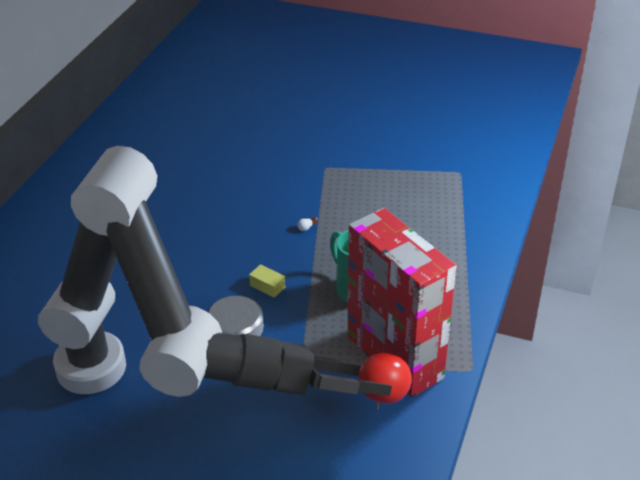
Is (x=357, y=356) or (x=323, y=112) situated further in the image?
(x=323, y=112)

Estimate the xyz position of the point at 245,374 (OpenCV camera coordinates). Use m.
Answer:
(-0.091, 0.165, 1.201)

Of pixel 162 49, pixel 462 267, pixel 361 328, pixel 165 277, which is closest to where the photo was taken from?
pixel 165 277

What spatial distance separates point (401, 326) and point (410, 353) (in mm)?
41

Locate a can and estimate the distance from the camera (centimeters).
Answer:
(238, 315), 147.4 centimeters

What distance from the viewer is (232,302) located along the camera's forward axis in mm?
1495

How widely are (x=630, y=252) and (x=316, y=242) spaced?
1.671m

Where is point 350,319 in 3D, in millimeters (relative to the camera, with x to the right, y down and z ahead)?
(45, 118, 1455)

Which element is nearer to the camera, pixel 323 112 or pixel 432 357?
pixel 432 357

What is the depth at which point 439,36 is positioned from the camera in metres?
2.192

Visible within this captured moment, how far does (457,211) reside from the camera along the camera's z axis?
5.627ft

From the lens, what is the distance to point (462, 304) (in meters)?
1.537

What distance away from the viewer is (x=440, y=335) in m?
1.349

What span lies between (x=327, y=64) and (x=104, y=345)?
938 mm

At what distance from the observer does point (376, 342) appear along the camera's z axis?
1.415 m

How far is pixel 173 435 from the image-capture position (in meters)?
1.346

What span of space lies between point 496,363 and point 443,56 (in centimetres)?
94.2

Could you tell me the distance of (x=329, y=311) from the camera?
152.8 centimetres
